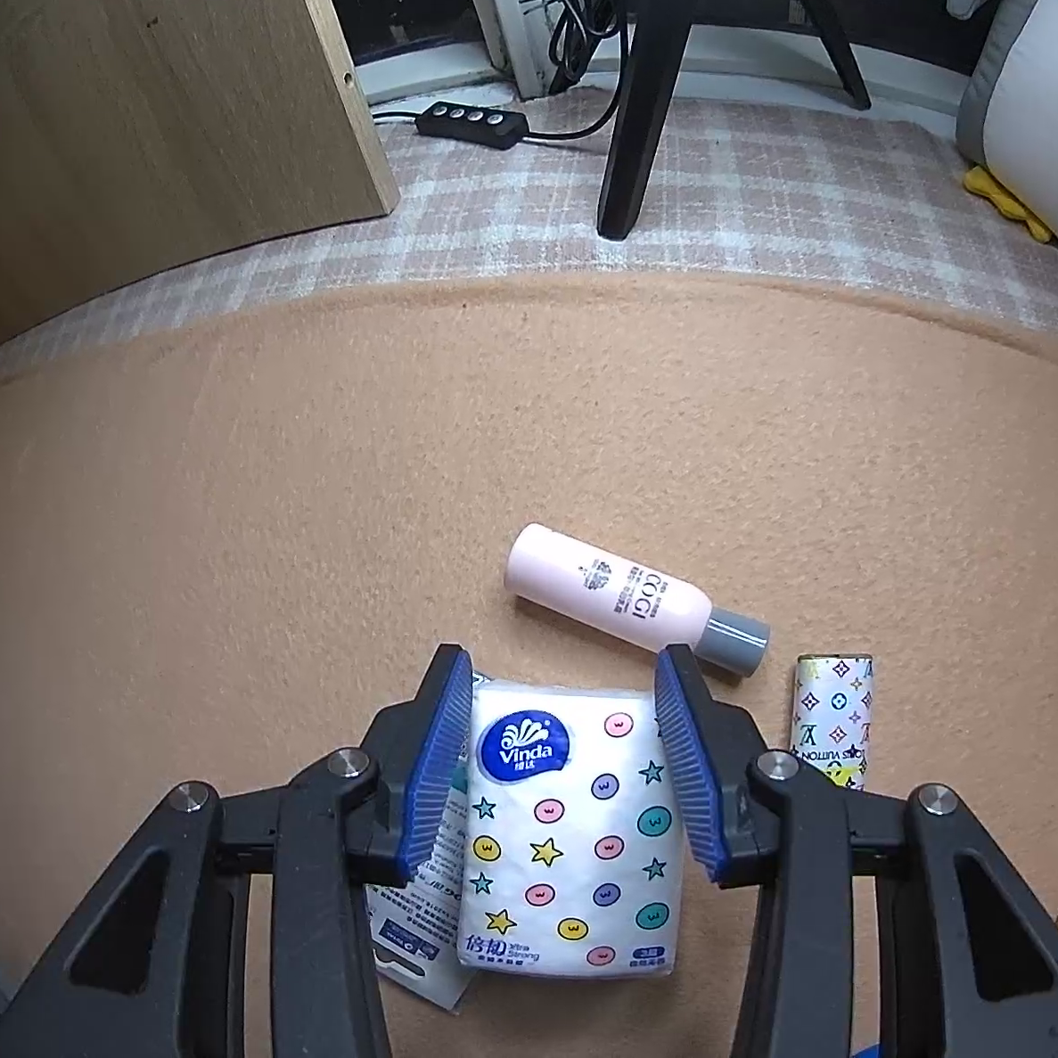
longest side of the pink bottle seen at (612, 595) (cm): 7
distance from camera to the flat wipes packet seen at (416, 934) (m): 0.13
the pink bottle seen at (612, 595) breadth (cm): 2
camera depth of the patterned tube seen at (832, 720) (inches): 5
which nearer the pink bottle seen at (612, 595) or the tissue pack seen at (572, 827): tissue pack
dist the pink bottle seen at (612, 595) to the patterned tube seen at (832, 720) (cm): 7
